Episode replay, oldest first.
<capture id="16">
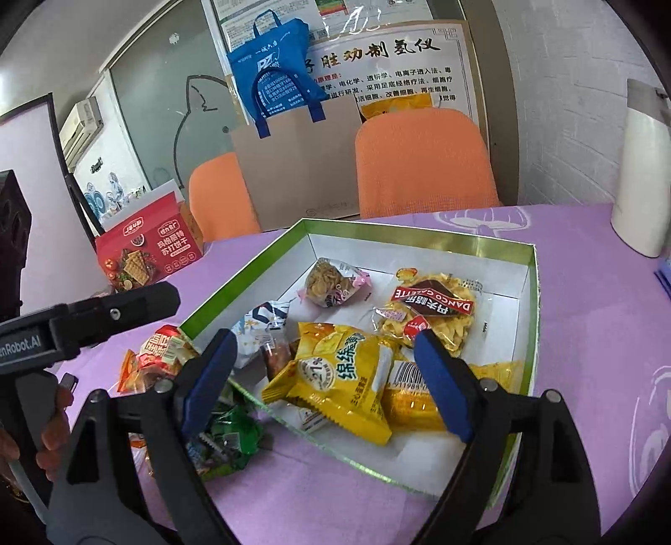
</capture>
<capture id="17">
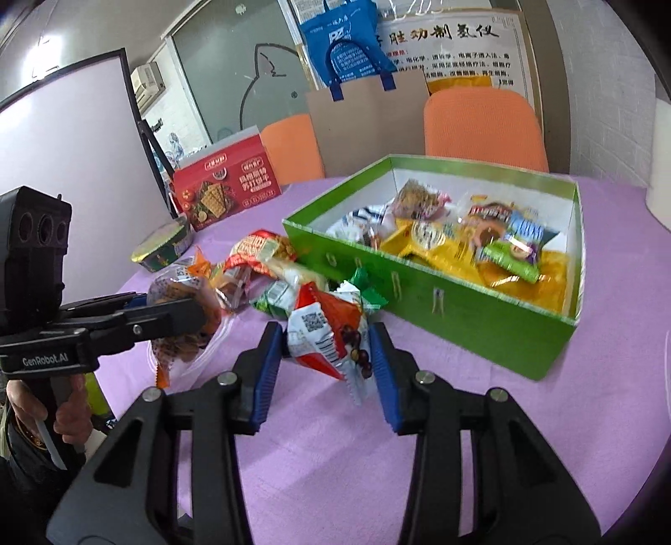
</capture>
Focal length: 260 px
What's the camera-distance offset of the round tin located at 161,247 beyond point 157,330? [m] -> 0.320
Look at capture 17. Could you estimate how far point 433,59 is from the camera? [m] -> 0.668
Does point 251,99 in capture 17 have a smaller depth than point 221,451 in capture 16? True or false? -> False.
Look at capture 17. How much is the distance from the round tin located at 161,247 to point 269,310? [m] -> 0.326
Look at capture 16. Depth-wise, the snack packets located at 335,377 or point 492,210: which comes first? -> snack packets located at 335,377
